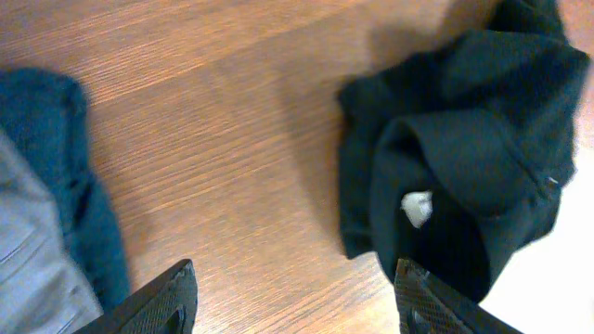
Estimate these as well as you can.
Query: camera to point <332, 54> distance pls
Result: 28.1 centimeters
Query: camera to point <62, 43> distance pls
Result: 24.3 centimeters
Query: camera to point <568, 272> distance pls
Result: 35.0 centimeters
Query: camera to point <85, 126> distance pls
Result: 24.8 centimeters
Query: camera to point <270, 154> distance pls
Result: 28.0 centimeters
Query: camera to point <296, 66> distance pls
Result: 27.7 centimeters
